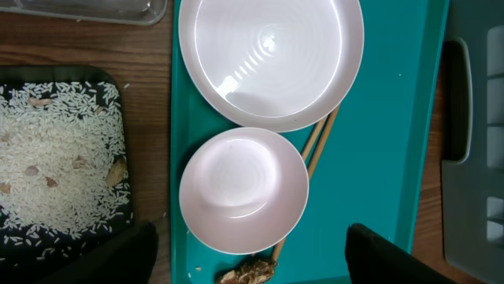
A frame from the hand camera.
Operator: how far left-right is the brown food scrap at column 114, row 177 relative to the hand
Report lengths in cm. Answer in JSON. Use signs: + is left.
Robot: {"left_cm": 13.1}
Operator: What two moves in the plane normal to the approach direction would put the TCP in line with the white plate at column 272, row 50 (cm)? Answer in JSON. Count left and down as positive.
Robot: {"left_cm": -2.0, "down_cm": -4.2}
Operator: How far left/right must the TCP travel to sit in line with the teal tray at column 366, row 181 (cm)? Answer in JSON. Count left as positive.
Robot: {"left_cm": -14.2}
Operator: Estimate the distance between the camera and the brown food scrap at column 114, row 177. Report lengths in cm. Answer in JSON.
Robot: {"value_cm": 24.3}
